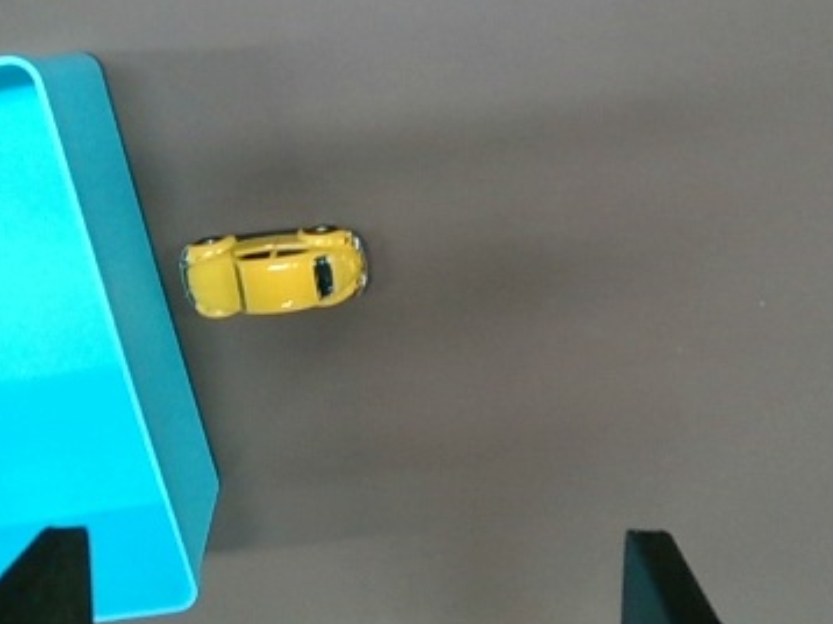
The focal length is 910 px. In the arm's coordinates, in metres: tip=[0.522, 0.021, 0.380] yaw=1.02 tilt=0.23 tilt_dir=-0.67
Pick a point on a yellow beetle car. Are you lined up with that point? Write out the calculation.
Yellow beetle car: at (289, 268)
Going straight down, the gripper lands at: (417, 114)
Error right in the image ≈ -0.072 m
Error up in the image ≈ -0.079 m
Image right, in the arm's axes = (cos(yaw), sin(yaw)) = (cos(1.02), sin(1.02)) = (0.523, 0.852)
Image up, in the arm's axes = (-sin(yaw), cos(yaw)) = (-0.852, 0.523)
Move = error right × image right + error up × image up = -0.072 × (0.523, 0.852) + (-0.079) × (-0.852, 0.523) = (0.030, -0.103) m
Target = tip + move = (0.522, 0.021) + (0.030, -0.103) = (0.552, -0.082) m
Length of the move = √(0.030² + (-0.103)²) = 0.107 m
Lined up (within 0.02 m)? 0.107 ≥ 0.02, so no
